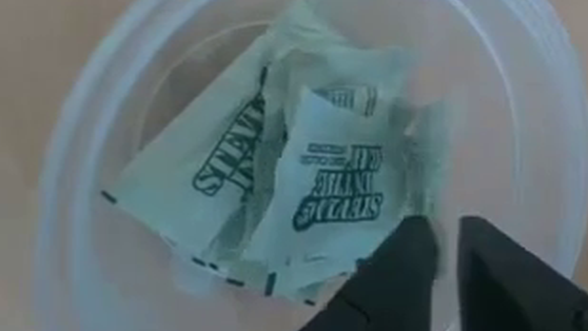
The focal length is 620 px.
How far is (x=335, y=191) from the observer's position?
13.7 cm

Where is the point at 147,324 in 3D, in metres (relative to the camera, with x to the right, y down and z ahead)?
(-0.033, 0.037, 0.151)

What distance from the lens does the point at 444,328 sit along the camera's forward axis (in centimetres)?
18.5

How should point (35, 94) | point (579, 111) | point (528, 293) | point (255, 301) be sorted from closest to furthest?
point (528, 293) → point (35, 94) → point (255, 301) → point (579, 111)

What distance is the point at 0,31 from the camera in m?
0.126

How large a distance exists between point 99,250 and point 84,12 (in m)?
0.051

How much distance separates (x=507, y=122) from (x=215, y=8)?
3.60 inches

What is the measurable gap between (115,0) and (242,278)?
0.065 m

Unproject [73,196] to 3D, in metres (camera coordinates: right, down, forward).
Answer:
(-0.045, 0.006, 0.138)

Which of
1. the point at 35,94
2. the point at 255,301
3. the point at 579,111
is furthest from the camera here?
the point at 579,111

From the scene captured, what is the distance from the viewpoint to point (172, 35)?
5.39 inches

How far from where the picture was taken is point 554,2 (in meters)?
0.173

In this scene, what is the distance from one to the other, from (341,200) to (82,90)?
5.8 cm

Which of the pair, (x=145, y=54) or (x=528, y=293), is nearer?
(x=528, y=293)

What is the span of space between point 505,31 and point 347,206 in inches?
2.93

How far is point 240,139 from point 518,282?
78 millimetres

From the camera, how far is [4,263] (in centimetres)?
13.7

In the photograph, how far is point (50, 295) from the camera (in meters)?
0.141

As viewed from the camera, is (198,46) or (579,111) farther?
(579,111)

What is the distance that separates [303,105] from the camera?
0.130 meters

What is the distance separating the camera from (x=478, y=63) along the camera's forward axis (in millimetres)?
169

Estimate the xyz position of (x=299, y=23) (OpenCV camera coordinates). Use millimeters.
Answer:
(2, -32, 140)
